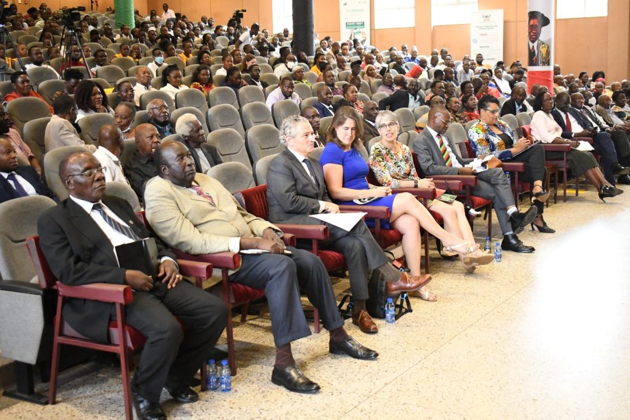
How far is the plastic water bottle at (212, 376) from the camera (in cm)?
320.3
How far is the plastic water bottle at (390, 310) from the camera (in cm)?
402.3
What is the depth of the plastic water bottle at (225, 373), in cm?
317.2
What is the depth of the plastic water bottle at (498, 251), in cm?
528.9
